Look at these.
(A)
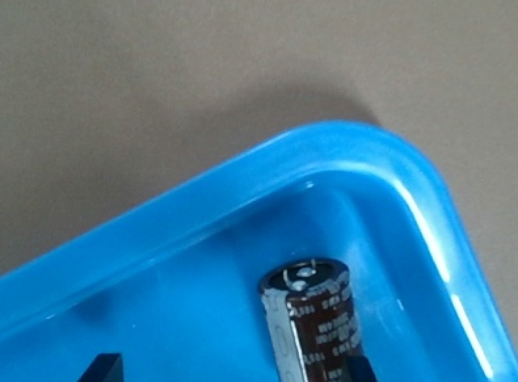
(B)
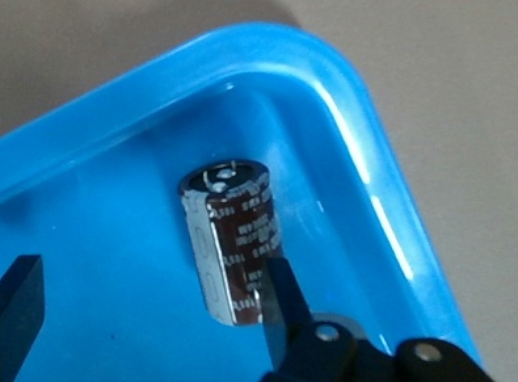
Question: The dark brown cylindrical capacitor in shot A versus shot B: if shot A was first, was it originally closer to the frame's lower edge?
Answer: Yes.

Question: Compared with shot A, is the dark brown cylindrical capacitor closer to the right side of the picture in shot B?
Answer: No.

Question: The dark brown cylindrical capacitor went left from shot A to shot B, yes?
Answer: Yes.

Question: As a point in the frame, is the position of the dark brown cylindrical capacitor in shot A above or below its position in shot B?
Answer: Below.

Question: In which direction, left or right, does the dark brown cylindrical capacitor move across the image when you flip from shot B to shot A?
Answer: Right.

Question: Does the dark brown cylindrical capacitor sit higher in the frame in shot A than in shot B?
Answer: No.

